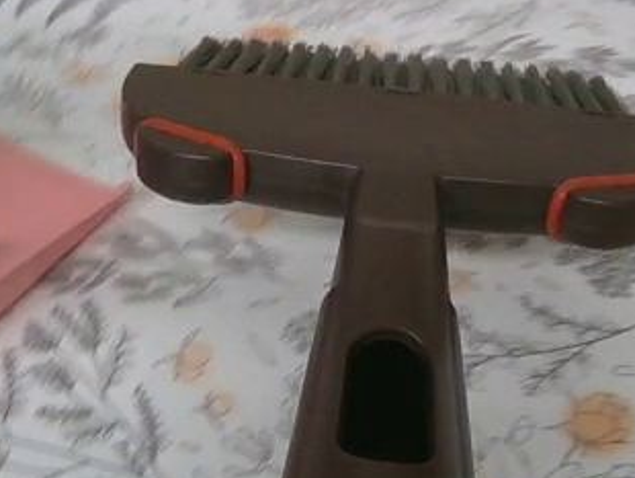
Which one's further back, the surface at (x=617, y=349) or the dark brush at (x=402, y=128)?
surface at (x=617, y=349)
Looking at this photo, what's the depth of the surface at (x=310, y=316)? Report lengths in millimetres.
269
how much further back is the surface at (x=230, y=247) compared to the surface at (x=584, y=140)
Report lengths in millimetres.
103
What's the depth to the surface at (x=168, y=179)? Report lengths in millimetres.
184
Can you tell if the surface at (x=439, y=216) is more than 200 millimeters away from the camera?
nope
